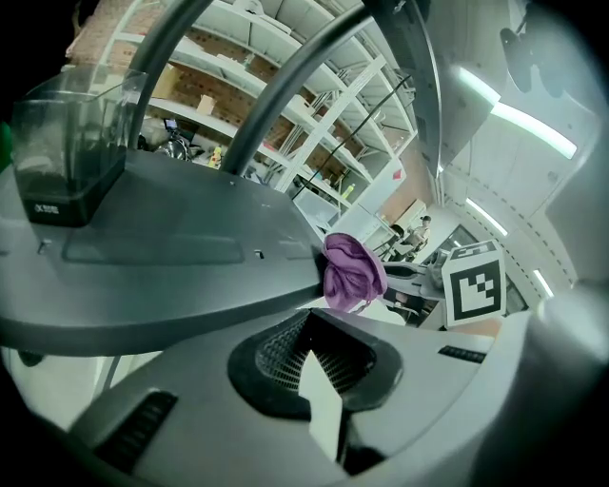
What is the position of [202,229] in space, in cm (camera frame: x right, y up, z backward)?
(-9.9, 1.0, -11.9)

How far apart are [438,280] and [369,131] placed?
185.6 cm

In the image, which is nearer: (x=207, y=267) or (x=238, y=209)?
(x=207, y=267)

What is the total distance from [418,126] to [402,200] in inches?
145.49

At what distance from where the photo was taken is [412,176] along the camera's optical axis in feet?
8.976

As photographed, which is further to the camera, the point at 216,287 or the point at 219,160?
the point at 219,160

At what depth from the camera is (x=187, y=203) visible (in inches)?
4.95

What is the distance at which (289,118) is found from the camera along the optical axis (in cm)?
134.4

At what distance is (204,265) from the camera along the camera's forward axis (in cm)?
10.0

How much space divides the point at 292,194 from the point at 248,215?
149.0 cm

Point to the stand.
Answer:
[171, 256]

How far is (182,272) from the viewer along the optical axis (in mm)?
84

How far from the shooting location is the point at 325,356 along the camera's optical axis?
0.085 m

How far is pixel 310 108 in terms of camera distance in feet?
3.578

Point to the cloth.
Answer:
(352,270)

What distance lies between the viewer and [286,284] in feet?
0.473

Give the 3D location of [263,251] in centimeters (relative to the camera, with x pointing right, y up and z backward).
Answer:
(-4.8, -1.3, -15.5)

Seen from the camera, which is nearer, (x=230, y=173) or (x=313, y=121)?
(x=230, y=173)

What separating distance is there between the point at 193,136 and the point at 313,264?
5.660 ft
